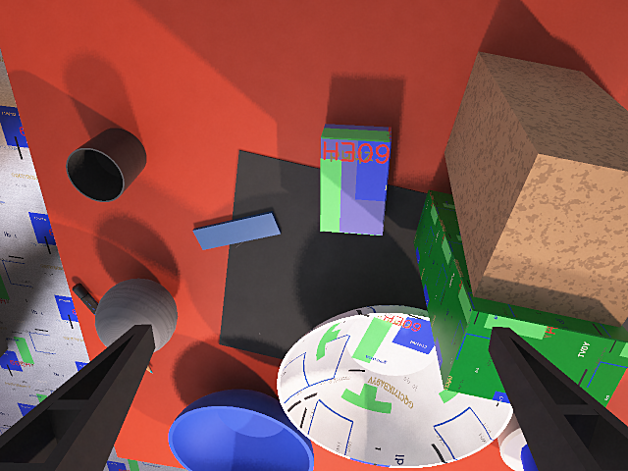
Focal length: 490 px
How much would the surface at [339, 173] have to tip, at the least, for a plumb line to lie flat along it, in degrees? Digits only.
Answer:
90
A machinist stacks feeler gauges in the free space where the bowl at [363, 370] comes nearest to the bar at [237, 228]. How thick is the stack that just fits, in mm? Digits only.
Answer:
76
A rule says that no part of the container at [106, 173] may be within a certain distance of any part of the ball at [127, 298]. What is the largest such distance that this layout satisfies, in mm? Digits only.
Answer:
84
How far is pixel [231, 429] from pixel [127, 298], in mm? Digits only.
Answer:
226
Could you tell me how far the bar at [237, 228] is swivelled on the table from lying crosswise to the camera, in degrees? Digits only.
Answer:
18
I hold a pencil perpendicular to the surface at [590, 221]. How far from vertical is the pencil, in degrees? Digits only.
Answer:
0
